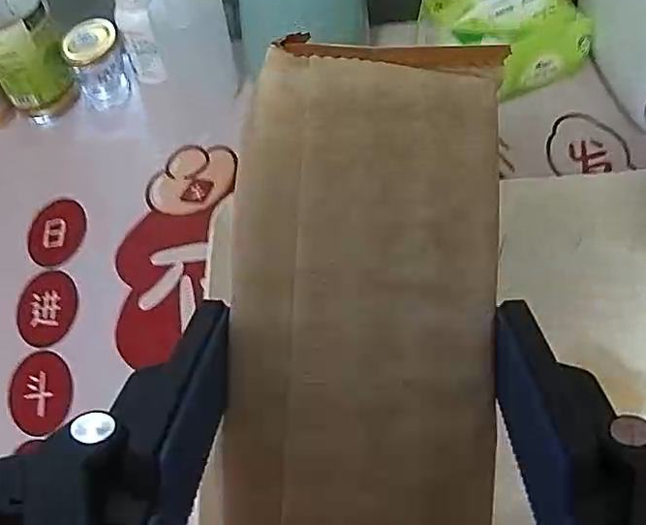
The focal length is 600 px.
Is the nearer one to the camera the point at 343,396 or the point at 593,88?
the point at 343,396

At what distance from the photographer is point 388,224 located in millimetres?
115

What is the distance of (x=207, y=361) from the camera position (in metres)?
0.10

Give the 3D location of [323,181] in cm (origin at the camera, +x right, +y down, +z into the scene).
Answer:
(0.0, -1.6, 11.7)

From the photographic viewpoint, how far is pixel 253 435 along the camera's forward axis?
109 millimetres

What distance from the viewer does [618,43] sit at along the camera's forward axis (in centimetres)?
41.7

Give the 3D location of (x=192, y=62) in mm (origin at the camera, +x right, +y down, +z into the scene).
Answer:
(-108, -159, 455)

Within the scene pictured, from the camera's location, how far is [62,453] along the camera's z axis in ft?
0.24

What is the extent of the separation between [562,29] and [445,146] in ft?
1.31

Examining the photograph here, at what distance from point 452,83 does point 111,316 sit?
34.6cm

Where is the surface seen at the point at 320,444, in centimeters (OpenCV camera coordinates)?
(-0.1, 3.4, 10.8)

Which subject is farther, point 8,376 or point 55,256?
point 55,256

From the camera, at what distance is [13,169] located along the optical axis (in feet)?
1.56

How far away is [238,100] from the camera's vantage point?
1.627 ft

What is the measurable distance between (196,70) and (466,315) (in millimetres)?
413

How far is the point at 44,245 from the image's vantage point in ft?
1.44

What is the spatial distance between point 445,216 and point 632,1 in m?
0.39

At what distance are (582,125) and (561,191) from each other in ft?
0.50

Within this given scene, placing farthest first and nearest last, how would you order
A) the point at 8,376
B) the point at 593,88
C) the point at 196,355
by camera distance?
the point at 593,88, the point at 8,376, the point at 196,355

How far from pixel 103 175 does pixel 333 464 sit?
417 mm

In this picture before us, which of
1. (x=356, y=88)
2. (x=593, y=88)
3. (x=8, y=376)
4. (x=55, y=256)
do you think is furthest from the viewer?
(x=593, y=88)

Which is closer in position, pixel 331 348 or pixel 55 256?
pixel 331 348

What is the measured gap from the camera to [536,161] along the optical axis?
44.7cm
